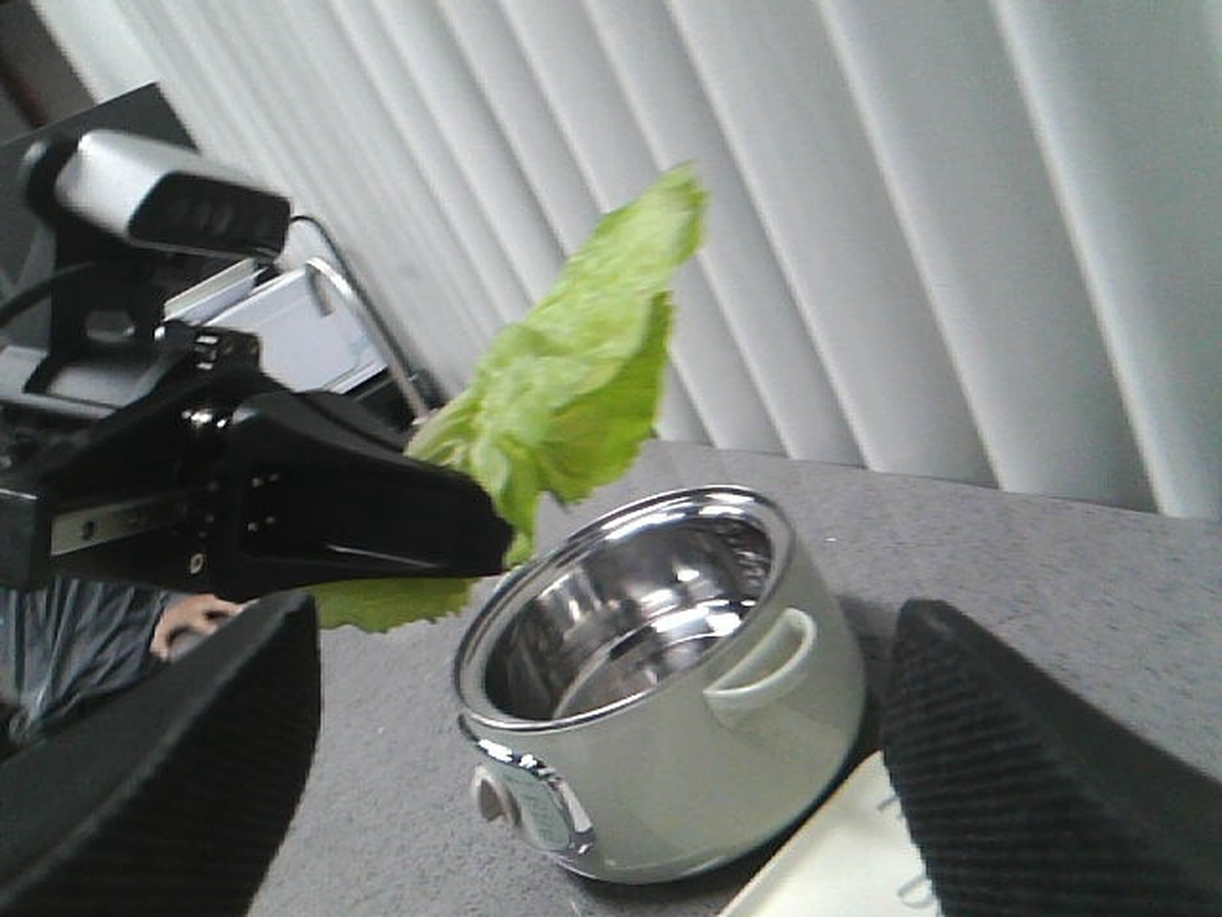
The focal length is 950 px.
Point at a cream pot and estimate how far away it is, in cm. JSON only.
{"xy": [587, 688], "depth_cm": 64.7}
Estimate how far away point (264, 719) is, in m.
0.104
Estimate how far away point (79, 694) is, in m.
1.187
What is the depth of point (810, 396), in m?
0.927
